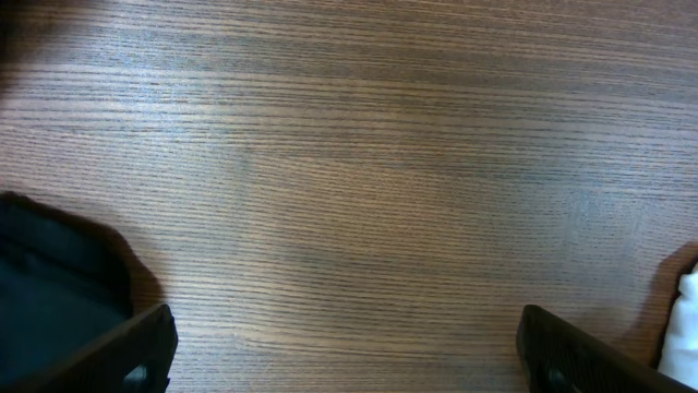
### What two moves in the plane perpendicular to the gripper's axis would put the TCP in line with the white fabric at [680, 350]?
right by 0.184 m and down by 0.090 m

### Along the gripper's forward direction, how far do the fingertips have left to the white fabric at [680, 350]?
0.068 m

